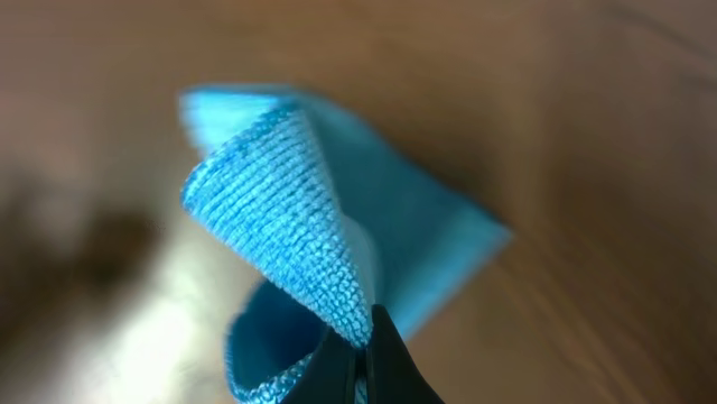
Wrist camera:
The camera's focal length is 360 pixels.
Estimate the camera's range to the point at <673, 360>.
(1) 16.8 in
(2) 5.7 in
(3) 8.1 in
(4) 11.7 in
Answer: (4)
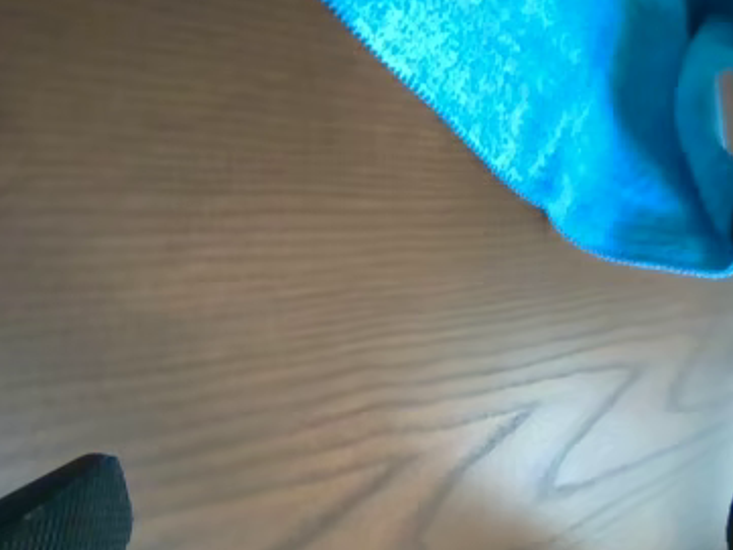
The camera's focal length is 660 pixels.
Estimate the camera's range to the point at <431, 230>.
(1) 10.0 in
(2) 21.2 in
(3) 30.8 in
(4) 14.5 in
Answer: (1)
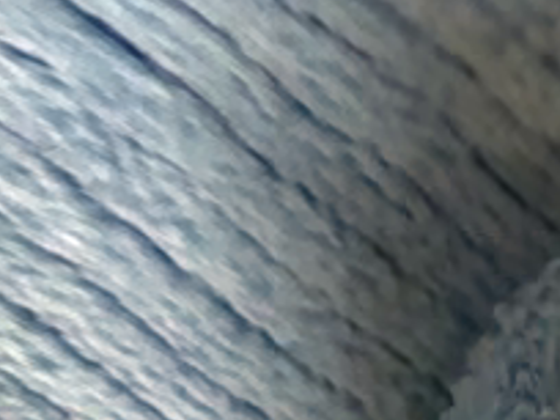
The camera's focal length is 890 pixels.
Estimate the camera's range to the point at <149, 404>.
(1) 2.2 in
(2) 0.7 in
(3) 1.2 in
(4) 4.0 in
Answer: (4)
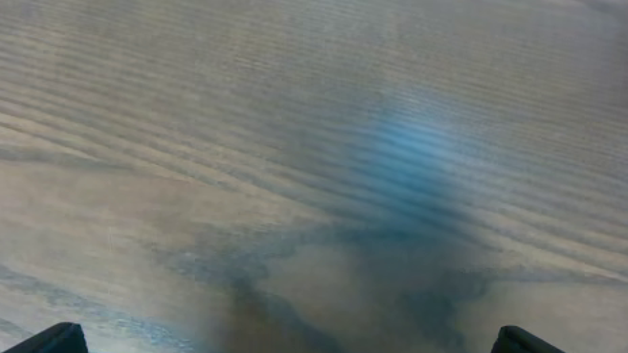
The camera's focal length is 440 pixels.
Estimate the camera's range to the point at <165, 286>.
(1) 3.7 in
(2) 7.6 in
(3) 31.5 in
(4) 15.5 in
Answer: (2)
